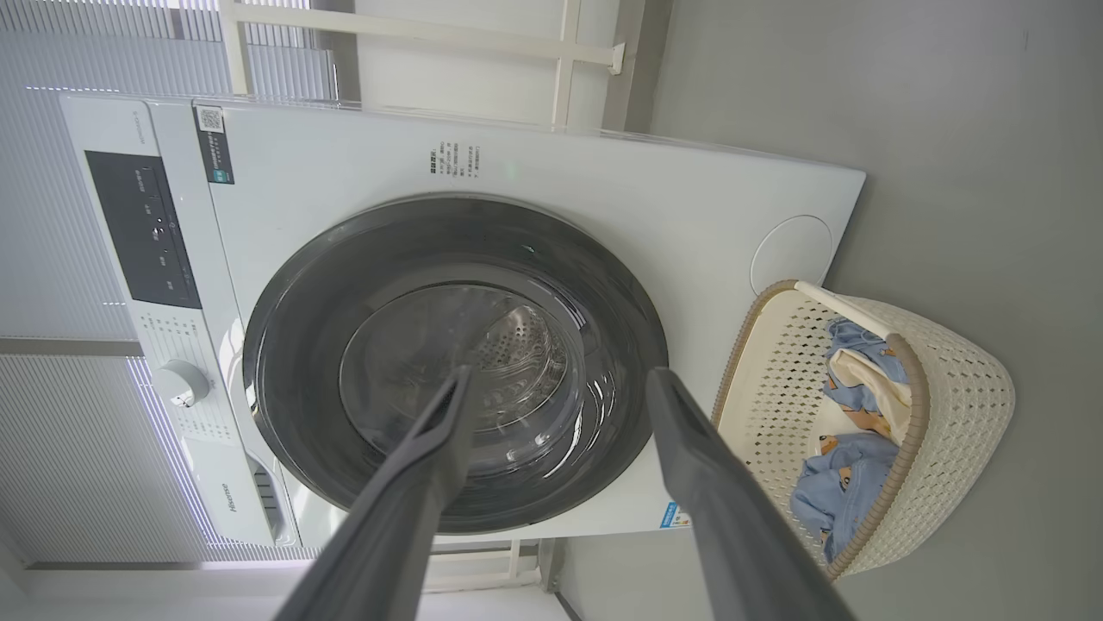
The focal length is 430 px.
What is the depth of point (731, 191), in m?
0.45
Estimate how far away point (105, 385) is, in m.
1.34
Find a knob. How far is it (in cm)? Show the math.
Pixel: (182, 386)
Endpoints: (166, 363), (194, 403)
Apparent size = √((194 − 166)² + (403 − 363)²) = 49 px
Actual size ≈ 5.3 cm
Depth = focal length × actual size / apparent size = 430 × 5.3 / 49 = 46.5 cm
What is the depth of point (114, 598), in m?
1.65
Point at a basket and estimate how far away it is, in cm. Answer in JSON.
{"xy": [962, 391], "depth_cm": 31.0}
